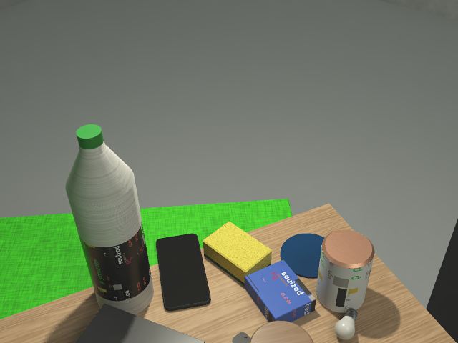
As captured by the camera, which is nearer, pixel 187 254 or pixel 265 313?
pixel 265 313

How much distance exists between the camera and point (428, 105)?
2.721m

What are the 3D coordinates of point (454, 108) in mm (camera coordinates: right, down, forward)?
(1145, -321, 2696)

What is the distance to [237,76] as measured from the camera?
2.997 m

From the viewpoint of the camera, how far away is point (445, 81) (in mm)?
2902

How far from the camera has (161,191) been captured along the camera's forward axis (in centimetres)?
224.2

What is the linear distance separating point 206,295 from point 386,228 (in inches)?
54.61

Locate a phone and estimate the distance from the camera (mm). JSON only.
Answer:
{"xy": [182, 272], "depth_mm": 856}

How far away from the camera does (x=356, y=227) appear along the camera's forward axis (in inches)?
80.95

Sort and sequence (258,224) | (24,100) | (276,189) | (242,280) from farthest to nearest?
(24,100) → (276,189) → (258,224) → (242,280)

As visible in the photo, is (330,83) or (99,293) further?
(330,83)

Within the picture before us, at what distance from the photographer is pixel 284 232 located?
93.2cm

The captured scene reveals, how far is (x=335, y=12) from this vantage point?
3659mm

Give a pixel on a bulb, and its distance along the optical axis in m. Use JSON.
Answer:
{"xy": [346, 324], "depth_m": 0.751}

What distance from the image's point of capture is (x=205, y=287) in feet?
2.729

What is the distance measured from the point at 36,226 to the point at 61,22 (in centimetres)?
299.4

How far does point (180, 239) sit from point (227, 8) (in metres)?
3.115

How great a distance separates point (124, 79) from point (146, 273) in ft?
7.722

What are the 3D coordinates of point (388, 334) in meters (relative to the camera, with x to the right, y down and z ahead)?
(0.232, 0.236, 0.770)
